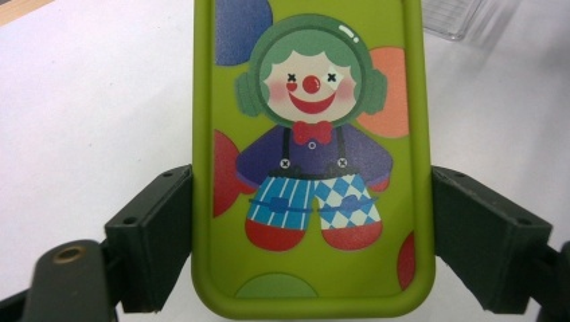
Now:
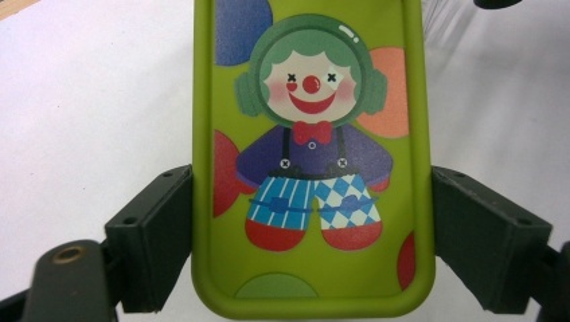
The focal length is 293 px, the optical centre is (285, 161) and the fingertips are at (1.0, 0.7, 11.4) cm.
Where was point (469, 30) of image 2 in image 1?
[509, 28]
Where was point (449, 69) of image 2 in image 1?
[488, 66]
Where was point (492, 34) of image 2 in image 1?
[531, 32]
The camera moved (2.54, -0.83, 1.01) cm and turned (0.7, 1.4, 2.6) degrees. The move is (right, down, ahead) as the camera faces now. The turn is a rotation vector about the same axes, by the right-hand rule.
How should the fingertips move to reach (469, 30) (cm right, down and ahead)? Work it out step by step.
Match in image 1: (509, 28)
Lens distortion: small
Corrected for the turn = (509, 28) rotated by (-0.7, -1.4, -2.6) degrees = (491, 25)
Parallax in x = 491 - 469 = 22 px
Pixels from centre = 491 - 285 = 206 px
Depth = (focal length * move right - pixels from centre * move ahead) / parallax = (293 * 2.54 - 206 * 1.01) / 22 = (744.22 - 208.06) / 22 = 536.16 / 22 = 24.4 cm
Right of the camera ≈ 15.6 cm
Down from the camera ≈ -11.1 cm
From the fingertips = (right, down, depth) - fingertips = (15.6, -11.1, 24.4) - (1.0, 0.7, 11.4) = (14.6, -11.8, 13.0) cm
Would closing now pinch that exact spot? no
